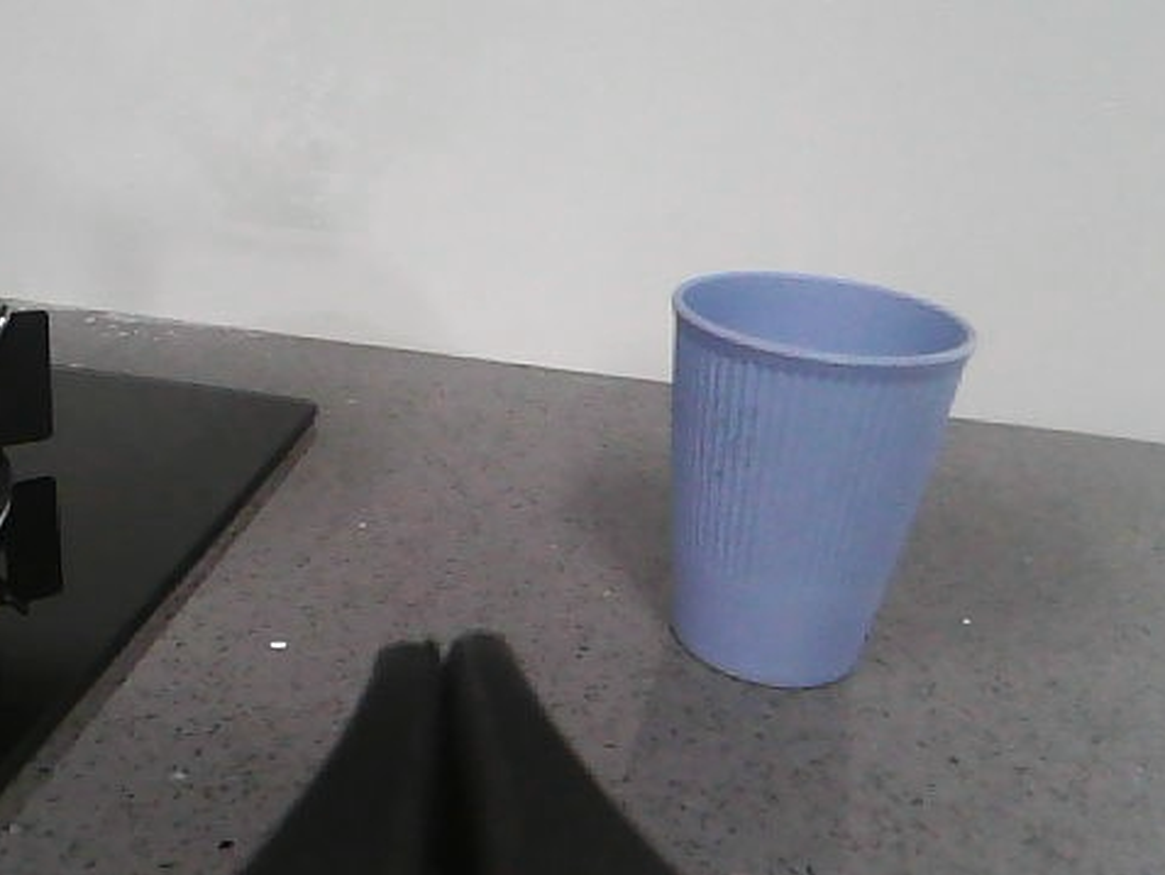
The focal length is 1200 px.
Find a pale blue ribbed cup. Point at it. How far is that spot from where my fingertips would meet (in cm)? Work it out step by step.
Where the fingertips would meet: at (470, 729), depth ≈ 11.7 cm
Pale blue ribbed cup: at (814, 380), depth ≈ 30.1 cm
Forward = object depth − fingertip depth = 30.1 − 11.7 = 18.4 cm
Right of the fingertips ≈ 9.1 cm
Down from the fingertips ≈ -3.7 cm
Distance = √(forward² + right² + down²) = √(18.4² + 9.1² + (-3.7)²) = 20.9 cm
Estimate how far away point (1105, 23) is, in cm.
50.4
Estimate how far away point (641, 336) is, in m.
0.588
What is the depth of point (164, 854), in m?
0.275
